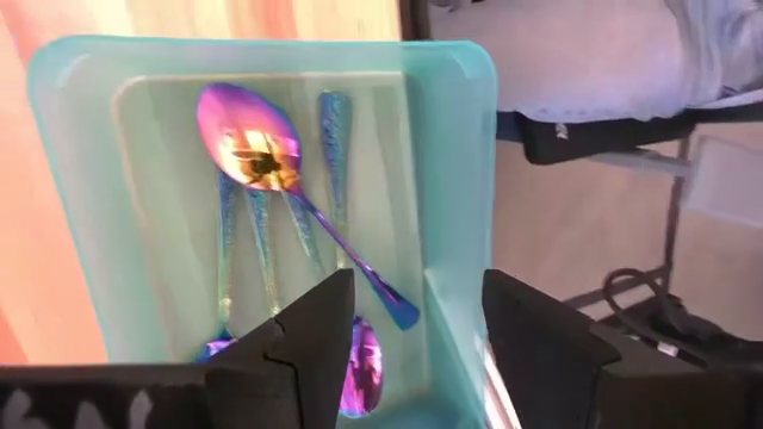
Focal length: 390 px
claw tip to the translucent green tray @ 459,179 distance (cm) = 15
